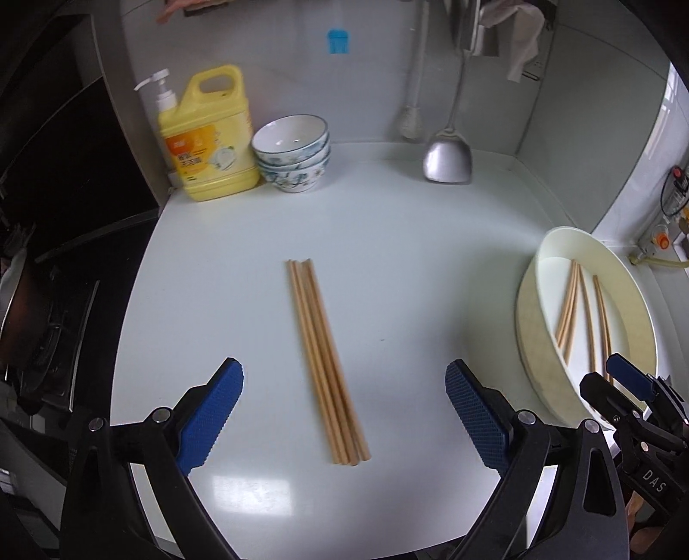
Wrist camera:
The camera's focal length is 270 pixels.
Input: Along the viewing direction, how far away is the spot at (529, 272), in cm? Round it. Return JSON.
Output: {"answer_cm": 26}
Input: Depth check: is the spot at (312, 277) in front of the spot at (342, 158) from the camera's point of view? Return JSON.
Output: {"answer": true}
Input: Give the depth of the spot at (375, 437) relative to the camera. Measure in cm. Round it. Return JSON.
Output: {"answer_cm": 22}
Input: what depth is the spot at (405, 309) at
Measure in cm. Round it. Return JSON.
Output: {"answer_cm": 30}
